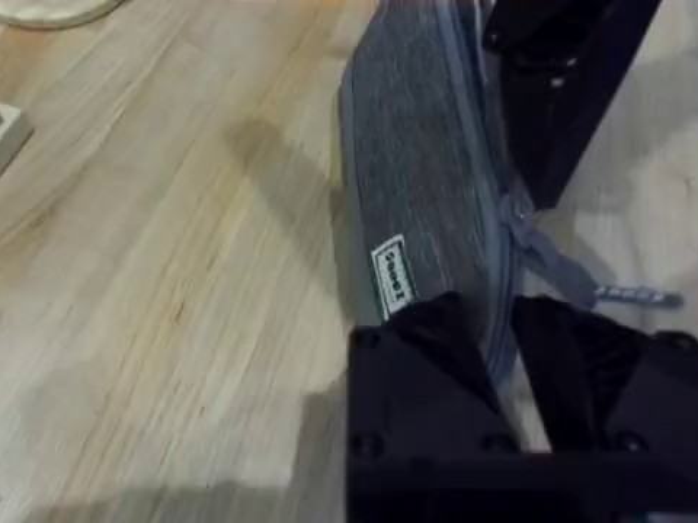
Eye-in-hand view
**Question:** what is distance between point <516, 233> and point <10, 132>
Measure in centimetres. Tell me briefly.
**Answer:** The vector from point <516, 233> to point <10, 132> has a length of 26.0 cm.

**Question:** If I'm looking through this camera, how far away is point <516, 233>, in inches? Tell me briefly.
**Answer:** Point <516, 233> appears at a camera distance of 7.9 in.

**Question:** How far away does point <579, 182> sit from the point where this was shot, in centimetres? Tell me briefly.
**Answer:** Point <579, 182> sits 33.3 cm from the camera.

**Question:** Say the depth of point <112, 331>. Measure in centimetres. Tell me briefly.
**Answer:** Measured from the camera, point <112, 331> is 25.3 cm away.

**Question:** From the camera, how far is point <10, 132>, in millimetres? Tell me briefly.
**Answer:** The range from the camera to point <10, 132> is 282 mm.

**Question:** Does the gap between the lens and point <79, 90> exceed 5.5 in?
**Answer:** Yes

